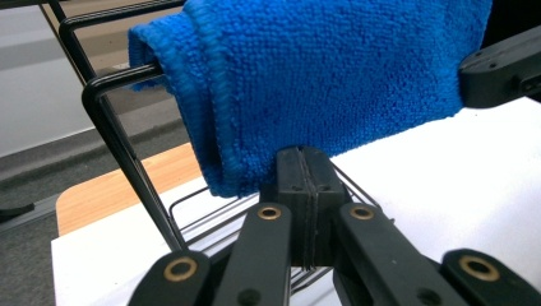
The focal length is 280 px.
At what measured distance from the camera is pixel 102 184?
0.398m

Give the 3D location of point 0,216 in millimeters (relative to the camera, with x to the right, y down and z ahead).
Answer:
(-961, 224, 980)

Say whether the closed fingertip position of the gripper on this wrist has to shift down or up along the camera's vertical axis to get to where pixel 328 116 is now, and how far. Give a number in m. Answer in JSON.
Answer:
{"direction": "up", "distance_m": 0.024}

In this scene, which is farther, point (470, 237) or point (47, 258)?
point (47, 258)

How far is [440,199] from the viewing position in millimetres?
368

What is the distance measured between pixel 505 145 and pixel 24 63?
1.418 m

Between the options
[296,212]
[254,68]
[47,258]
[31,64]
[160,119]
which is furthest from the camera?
[160,119]

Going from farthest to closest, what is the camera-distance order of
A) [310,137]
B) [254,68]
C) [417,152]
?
[417,152], [310,137], [254,68]

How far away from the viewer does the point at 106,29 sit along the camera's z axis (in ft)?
3.630

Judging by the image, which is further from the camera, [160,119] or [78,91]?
[160,119]

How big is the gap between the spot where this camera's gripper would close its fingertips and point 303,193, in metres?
0.038

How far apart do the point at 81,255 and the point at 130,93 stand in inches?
59.91

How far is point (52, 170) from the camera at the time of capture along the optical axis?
119.1cm

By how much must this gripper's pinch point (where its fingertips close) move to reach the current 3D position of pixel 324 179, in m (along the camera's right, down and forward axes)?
(0.007, 0.000, -0.030)

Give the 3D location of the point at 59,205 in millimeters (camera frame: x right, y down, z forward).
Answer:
(-287, 72, 373)

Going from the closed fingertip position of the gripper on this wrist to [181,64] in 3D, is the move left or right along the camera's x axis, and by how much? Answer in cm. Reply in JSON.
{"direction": "left", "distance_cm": 4.1}

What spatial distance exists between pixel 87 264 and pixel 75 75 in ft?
3.579

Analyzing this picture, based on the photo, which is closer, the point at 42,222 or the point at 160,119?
the point at 42,222

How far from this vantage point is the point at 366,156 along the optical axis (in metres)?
0.423

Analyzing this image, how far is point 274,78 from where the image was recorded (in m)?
0.107

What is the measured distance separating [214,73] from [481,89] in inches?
5.12

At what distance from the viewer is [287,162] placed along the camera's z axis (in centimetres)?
9.4

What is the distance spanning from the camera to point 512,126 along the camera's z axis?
477 mm

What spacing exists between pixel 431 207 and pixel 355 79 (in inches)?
12.30

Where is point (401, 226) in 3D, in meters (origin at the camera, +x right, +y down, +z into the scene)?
(0.161, 0.090, 0.340)

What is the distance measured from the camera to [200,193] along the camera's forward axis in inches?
14.57

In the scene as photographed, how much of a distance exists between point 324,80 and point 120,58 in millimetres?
1332
